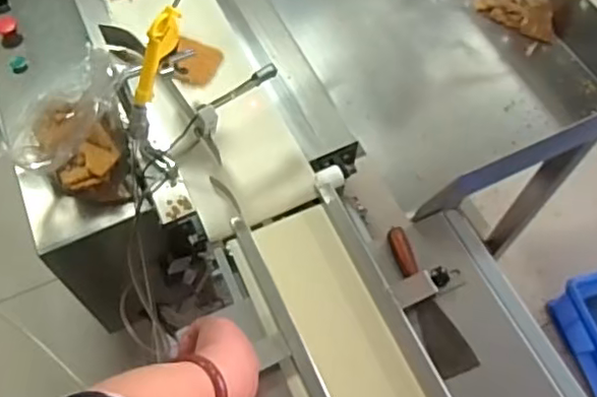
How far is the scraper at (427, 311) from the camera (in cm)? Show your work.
Edges: (401, 227), (454, 376)
True size ≈ 19.2 cm
Size in pixels = √((454 - 401)² + (376 - 227)²) = 158 px
Focal length ≈ 610 px
Depth = focal length × true size / size in pixels = 610 × 19.2 / 158 = 74.1 cm
